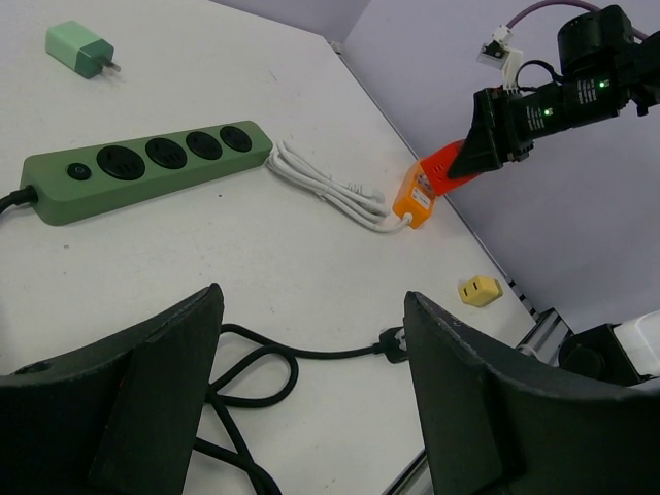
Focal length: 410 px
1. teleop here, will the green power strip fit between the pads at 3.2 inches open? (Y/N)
Y
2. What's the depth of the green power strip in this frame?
~11.9 inches
